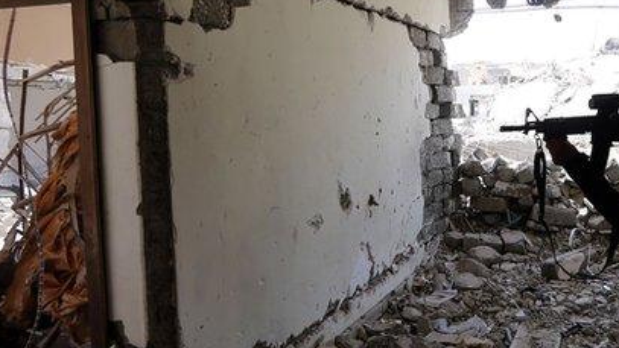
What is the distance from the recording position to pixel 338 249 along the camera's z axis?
167 inches

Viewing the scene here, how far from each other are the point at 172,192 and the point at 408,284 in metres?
3.02

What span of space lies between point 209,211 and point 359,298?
190 centimetres

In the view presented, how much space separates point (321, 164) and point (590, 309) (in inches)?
90.6

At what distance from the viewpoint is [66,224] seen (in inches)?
129

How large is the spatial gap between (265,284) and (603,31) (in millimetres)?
9439

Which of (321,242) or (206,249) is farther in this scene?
(321,242)

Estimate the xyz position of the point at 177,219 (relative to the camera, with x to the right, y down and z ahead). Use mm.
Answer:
(-511, 188, 2779)

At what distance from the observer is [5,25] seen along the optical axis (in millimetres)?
6942

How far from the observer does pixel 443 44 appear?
6304 millimetres

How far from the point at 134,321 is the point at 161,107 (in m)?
0.84

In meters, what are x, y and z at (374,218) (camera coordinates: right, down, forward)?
(0.49, 0.32, 4.82)

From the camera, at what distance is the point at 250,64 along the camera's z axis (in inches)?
129

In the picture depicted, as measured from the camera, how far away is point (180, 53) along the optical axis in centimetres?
279

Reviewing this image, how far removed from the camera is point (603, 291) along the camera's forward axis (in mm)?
4924

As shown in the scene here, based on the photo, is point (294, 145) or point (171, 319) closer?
point (171, 319)

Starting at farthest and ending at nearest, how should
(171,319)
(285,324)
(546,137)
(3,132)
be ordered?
1. (3,132)
2. (285,324)
3. (171,319)
4. (546,137)

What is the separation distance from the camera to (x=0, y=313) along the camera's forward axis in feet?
11.5

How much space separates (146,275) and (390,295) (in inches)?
107

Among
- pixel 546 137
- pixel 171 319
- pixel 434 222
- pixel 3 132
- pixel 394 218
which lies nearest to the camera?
pixel 546 137

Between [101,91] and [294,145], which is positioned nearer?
[101,91]

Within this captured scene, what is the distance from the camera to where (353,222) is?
448 cm

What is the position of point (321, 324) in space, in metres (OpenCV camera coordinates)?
(0.09, 0.92, 4.05)
